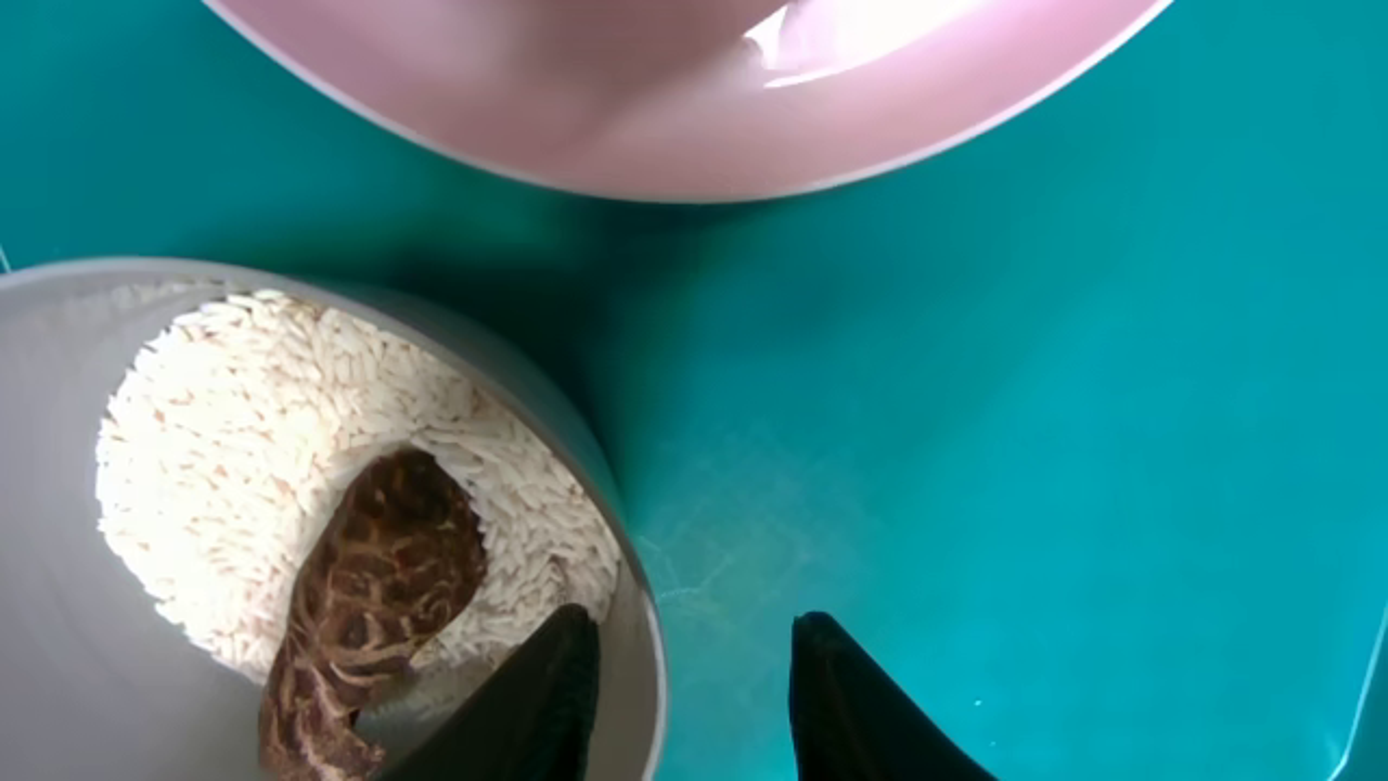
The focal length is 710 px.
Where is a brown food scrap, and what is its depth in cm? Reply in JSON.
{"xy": [382, 575], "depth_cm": 11.3}
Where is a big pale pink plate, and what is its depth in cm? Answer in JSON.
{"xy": [649, 87], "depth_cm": 10.8}
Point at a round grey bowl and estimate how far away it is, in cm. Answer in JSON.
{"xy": [53, 500], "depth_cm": 11.9}
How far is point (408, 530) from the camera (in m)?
0.12
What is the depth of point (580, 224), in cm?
12.7
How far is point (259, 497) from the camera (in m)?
0.13
